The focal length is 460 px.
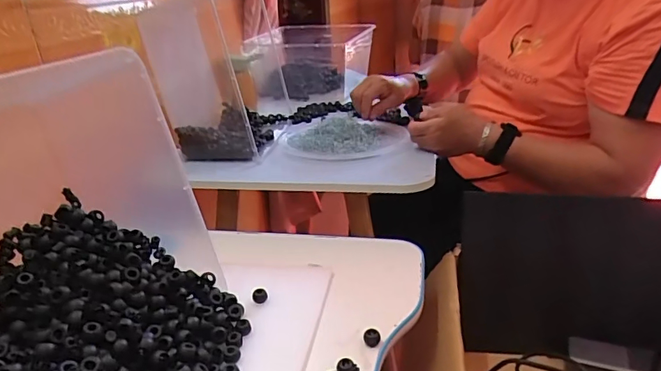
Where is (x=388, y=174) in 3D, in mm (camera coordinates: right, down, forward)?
(90, -17, 720)

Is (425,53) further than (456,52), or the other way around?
(425,53)

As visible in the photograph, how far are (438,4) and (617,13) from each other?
1334 millimetres

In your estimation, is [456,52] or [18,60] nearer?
[18,60]

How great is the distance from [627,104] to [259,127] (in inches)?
26.51

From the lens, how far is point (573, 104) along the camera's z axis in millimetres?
742

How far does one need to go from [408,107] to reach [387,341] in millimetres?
559

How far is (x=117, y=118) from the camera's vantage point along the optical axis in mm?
679

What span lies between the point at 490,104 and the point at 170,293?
2.064 feet

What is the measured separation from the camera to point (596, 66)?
2.242 feet

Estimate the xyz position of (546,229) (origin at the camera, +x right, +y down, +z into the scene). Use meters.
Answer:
(0.324, 0.067, 0.698)

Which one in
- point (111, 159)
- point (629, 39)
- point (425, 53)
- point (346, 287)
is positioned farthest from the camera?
point (425, 53)

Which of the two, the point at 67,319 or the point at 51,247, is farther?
the point at 51,247

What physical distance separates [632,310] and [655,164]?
0.217 m

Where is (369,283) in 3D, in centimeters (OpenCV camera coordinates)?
(4.9, 12.5, 59.0)

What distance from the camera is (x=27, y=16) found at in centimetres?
58.5

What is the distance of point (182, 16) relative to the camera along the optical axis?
1.019 m

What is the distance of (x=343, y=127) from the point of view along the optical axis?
841 millimetres

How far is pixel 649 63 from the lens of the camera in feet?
2.093

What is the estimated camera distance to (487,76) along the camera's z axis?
35.90 inches

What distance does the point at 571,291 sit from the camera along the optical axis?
69.8cm

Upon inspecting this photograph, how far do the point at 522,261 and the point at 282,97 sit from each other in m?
0.789

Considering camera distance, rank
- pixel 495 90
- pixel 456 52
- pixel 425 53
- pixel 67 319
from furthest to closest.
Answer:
pixel 425 53
pixel 456 52
pixel 495 90
pixel 67 319
